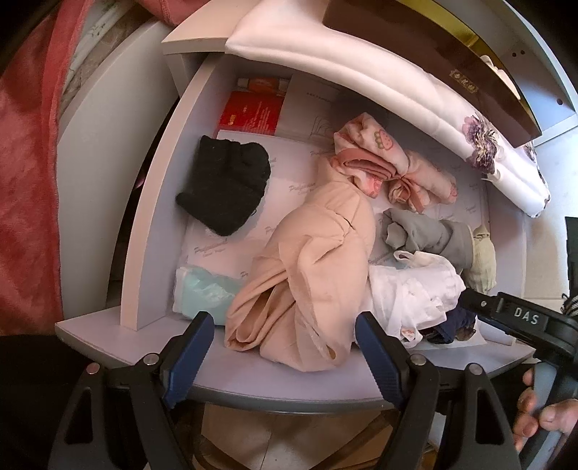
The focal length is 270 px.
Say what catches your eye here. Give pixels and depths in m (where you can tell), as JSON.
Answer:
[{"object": "long peach garment", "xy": [311, 275], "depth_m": 0.129}, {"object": "red blanket", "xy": [25, 180]}, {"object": "pink patterned cloth", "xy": [389, 169], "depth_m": 0.193}, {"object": "white cloth", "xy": [415, 289], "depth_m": 0.157}, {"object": "open drawer", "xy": [152, 224], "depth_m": 0.145}, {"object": "light blue plastic packet", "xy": [201, 293], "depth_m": 0.174}]

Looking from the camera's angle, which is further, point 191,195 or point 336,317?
point 191,195

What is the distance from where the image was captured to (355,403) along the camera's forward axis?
0.340 feet

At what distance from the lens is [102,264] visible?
8.44 inches

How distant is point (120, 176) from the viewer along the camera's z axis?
205mm

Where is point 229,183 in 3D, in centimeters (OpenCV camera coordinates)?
(-3.7, -4.8, 17.2)

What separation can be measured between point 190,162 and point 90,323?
0.137 metres

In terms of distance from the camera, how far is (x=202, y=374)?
0.106 meters

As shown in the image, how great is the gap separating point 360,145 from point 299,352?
0.156 metres

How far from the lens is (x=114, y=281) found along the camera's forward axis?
0.245 meters

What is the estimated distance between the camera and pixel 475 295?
15.2 cm

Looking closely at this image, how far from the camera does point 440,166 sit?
252mm

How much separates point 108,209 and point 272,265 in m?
0.183

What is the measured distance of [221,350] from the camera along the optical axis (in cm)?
14.2

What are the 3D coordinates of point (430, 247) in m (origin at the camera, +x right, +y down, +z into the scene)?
(0.135, -0.004, 0.199)

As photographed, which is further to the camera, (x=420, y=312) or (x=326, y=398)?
(x=420, y=312)

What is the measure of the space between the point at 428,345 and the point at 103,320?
0.261 meters

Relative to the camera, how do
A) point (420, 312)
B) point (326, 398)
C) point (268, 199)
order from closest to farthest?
point (326, 398) → point (420, 312) → point (268, 199)
